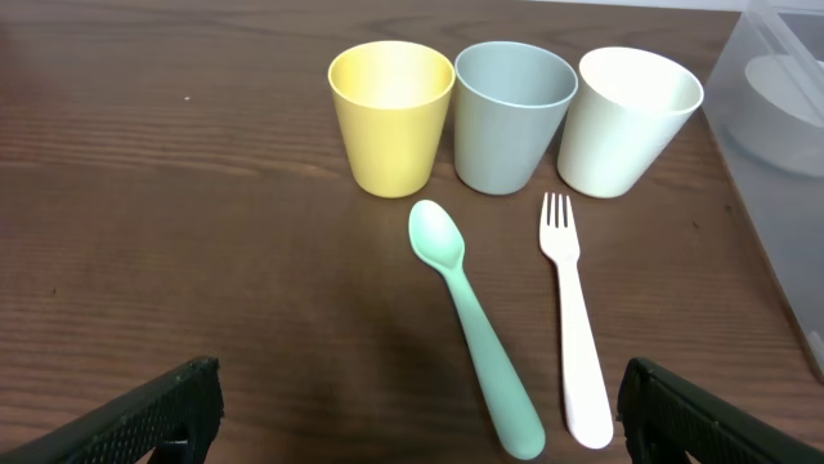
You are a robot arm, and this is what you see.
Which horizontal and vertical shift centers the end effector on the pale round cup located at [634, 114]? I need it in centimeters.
right 12.8cm and up 2.8cm
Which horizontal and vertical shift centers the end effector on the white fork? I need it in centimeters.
right 8.5cm and down 9.5cm
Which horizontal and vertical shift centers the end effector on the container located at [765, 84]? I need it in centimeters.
right 23.9cm and up 3.9cm
